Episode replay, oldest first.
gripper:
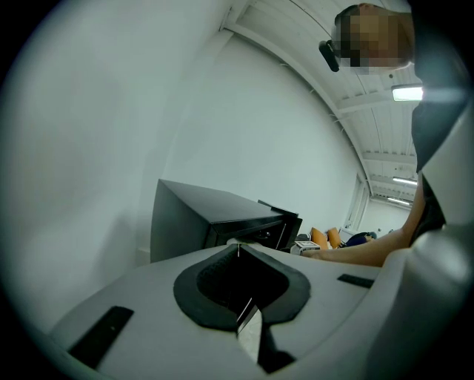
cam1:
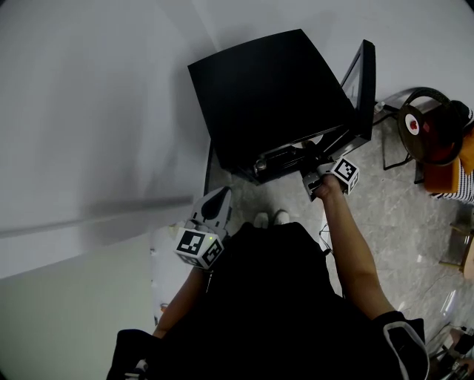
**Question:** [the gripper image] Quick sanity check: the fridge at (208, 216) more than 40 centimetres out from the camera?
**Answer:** No

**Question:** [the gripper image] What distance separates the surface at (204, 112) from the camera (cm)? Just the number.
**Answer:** 74.9

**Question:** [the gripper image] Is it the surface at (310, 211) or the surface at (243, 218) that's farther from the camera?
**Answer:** surface at (310, 211)

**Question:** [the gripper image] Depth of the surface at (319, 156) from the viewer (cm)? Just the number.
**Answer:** 135.2

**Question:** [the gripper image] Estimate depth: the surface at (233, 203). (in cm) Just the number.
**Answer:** 32.5

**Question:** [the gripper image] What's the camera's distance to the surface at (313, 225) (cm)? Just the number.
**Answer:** 155.5

